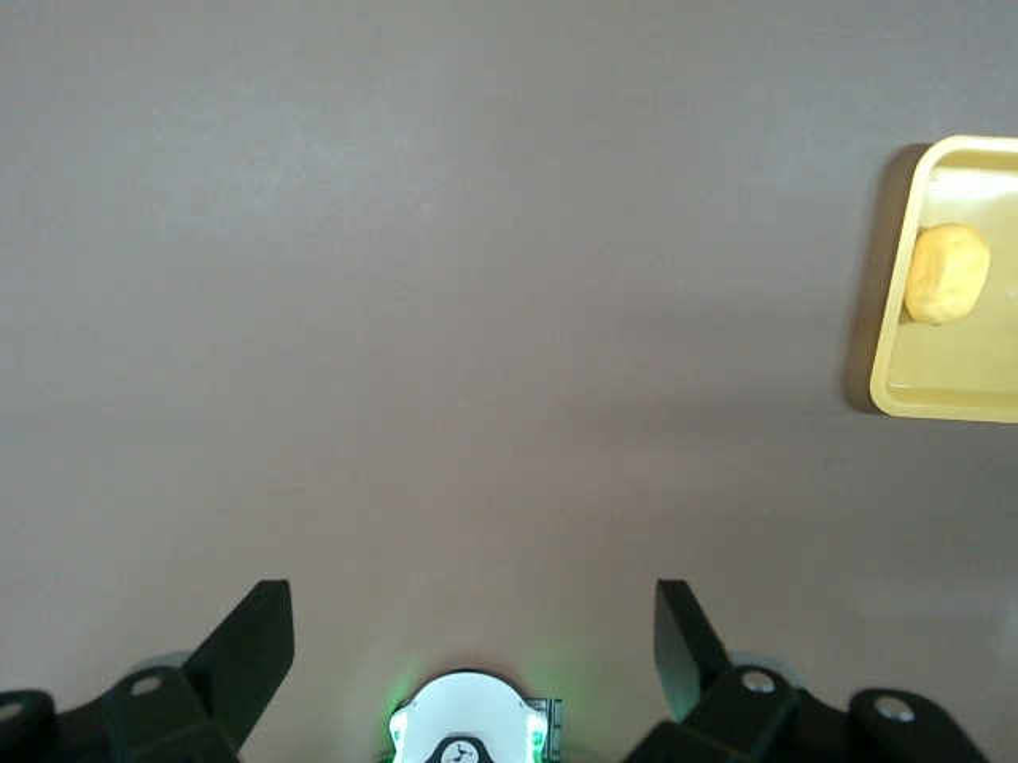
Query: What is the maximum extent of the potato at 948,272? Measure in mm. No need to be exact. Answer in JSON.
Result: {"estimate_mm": 94}
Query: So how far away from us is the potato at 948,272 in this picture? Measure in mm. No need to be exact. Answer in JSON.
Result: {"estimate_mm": 565}
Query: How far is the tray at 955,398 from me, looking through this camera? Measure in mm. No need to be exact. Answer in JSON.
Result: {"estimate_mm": 630}
